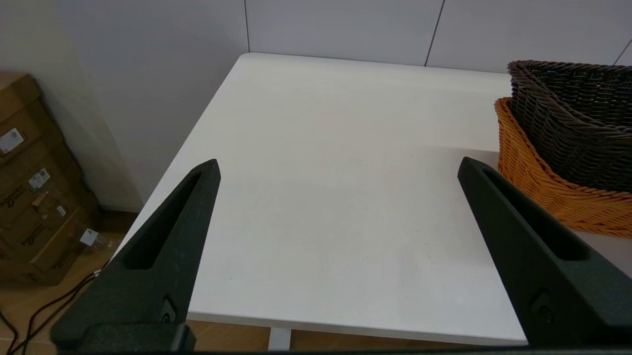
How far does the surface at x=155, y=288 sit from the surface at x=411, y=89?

62.9 cm

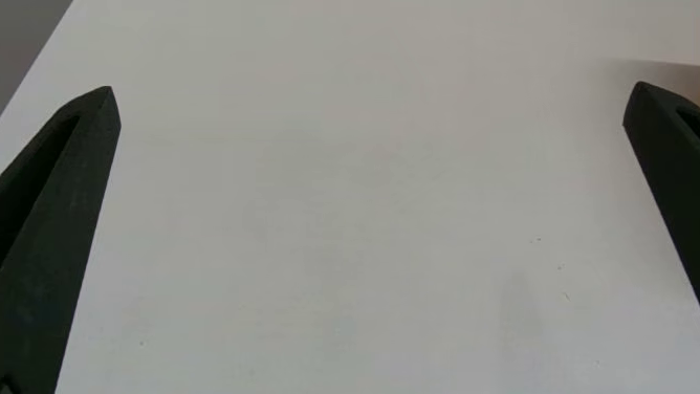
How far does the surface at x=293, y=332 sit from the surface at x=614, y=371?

14.8 cm

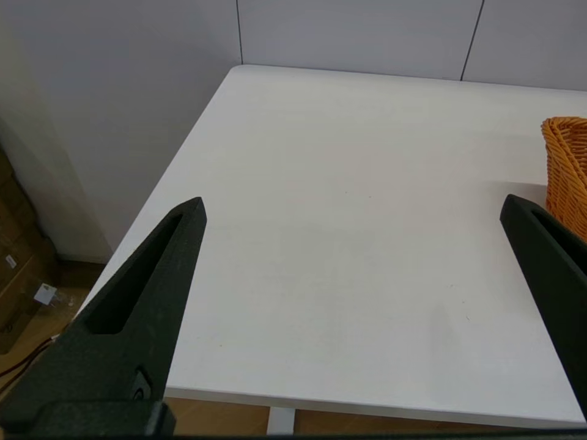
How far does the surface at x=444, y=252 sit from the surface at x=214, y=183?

26.4 cm

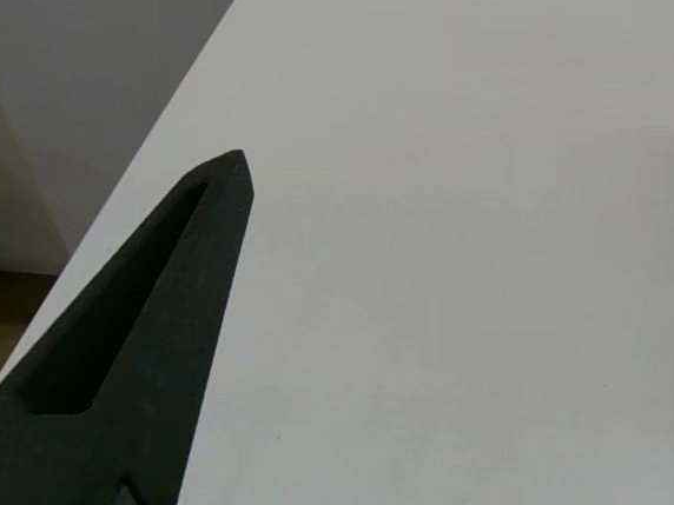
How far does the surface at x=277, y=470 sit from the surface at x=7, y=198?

90.9 cm

